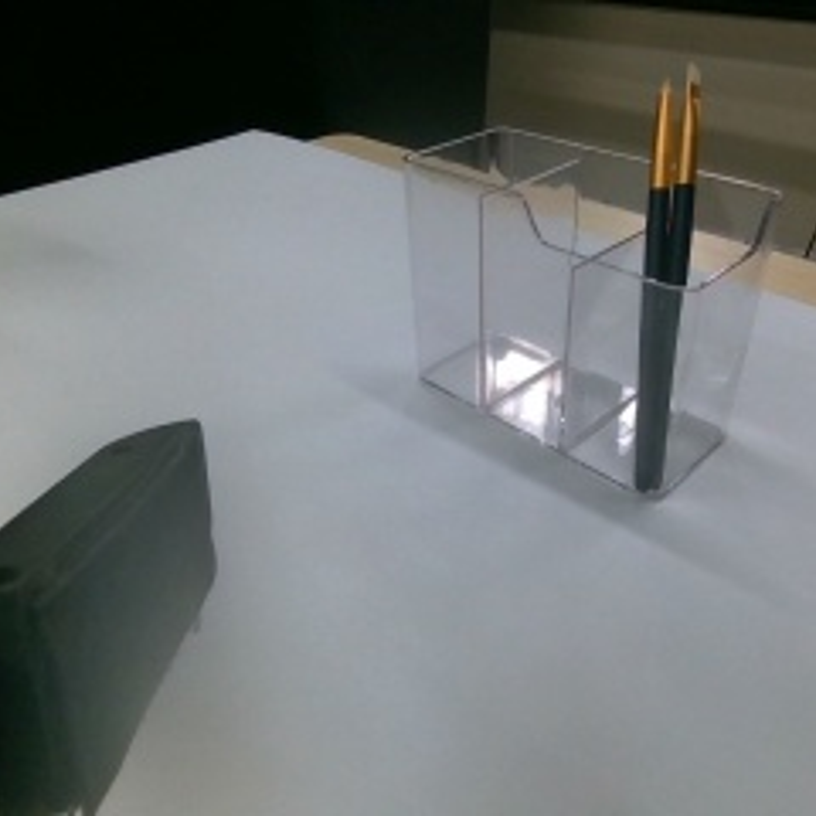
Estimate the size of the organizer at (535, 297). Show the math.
Physical size ≈ 13.1 cm
Opposite edges: (414, 273), (746, 349)
Size in the image = sqrt((746 - 414)^2 + (349 - 273)^2) = 341 px
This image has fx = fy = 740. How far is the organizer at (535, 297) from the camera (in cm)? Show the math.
Distance from the camera = focal length * physical size / size in the image = 740 * 13.1 / 341 = 28.4 cm
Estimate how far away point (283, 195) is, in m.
0.54
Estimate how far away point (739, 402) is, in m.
0.32
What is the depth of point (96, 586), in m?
0.06
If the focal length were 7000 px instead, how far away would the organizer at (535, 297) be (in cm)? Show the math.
Distance from the camera = focal length * physical size / size in the image = 7000 * 13.1 / 341 = 268.9 cm
